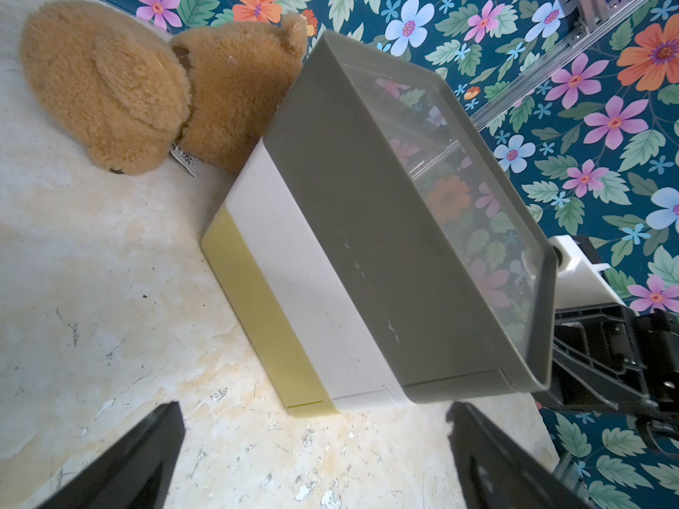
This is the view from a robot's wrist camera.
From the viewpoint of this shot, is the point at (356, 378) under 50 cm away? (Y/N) Y
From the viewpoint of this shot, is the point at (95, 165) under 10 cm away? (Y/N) N
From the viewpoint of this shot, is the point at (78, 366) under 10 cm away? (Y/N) N
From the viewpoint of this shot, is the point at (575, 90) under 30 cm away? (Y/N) N
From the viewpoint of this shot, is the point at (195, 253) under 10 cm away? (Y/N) N
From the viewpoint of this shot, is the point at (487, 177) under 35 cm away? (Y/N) Y
